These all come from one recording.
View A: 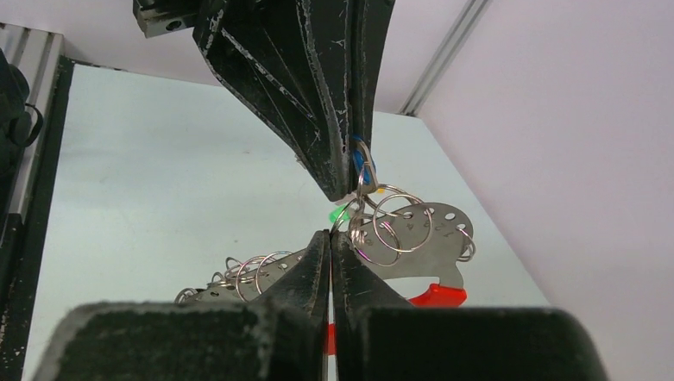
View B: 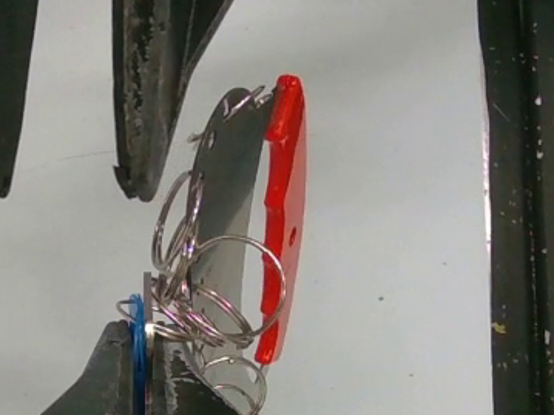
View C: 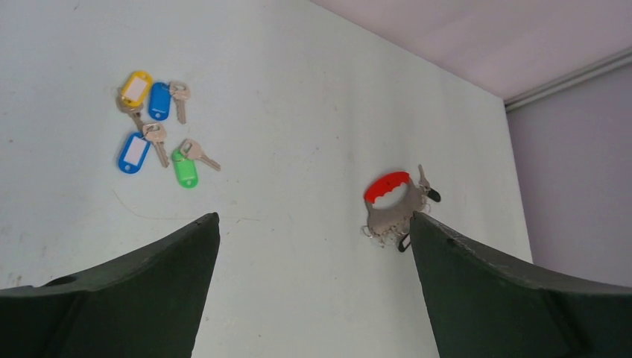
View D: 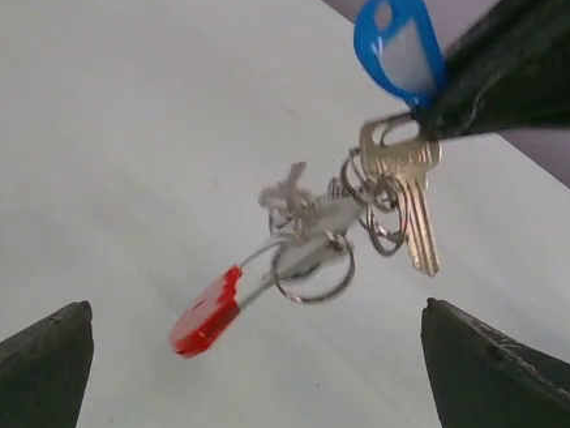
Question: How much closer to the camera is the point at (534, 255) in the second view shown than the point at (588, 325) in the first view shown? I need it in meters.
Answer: 0.186 metres

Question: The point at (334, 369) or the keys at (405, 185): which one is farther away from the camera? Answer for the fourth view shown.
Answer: the point at (334, 369)

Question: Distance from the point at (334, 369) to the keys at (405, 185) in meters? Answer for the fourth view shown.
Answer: about 0.254 metres

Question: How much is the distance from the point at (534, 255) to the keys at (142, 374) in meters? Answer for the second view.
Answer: about 0.331 metres

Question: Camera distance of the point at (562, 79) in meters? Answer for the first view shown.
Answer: about 0.632 metres

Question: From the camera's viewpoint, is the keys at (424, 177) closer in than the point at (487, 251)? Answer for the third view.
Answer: no

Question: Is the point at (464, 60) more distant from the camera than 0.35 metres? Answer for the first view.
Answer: yes

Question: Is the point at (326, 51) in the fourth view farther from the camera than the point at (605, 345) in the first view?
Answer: yes

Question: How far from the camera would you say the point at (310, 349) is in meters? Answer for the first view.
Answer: about 0.048 metres

